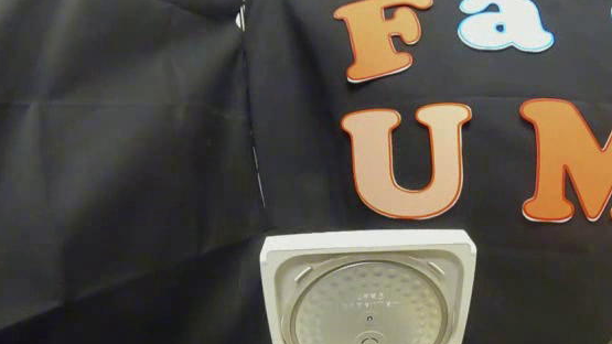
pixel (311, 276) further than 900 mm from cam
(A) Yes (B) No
B
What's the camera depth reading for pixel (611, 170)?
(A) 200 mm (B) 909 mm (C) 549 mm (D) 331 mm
C
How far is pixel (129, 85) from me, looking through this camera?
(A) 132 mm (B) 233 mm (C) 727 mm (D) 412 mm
C
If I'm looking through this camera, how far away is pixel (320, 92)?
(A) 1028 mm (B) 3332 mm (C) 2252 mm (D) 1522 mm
A
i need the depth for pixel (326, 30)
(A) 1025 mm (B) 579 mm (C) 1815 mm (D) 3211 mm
A
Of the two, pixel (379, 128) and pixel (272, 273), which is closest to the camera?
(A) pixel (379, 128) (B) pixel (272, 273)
B
